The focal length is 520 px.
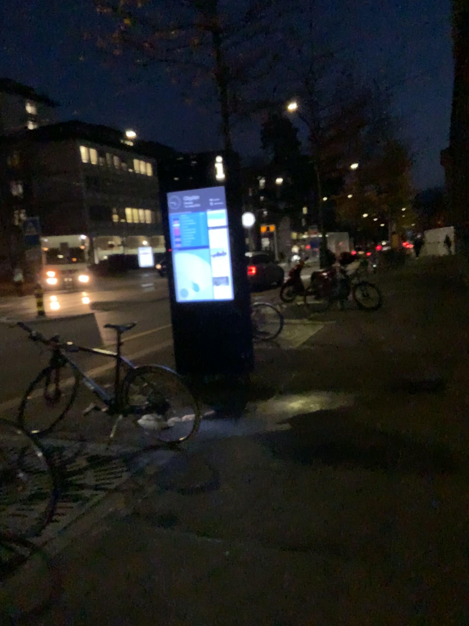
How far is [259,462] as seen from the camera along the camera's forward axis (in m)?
3.66

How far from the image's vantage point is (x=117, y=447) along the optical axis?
403cm

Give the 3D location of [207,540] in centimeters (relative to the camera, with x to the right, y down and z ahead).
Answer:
(-13, 120, 269)

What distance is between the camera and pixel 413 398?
4.88 m

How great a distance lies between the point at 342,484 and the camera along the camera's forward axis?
326 cm

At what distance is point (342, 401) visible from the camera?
4949mm

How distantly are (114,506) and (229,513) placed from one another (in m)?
0.70

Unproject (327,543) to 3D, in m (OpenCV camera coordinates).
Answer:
(0.47, 1.18, 2.62)

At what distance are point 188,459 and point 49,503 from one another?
988 millimetres

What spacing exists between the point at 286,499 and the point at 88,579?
120 cm

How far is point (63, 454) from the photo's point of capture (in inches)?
154

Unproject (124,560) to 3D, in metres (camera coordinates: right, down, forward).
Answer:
(-0.53, 1.24, 2.56)

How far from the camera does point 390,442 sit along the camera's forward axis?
3.90 metres

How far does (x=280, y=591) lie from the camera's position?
7.45 ft

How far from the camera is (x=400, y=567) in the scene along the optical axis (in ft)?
7.87
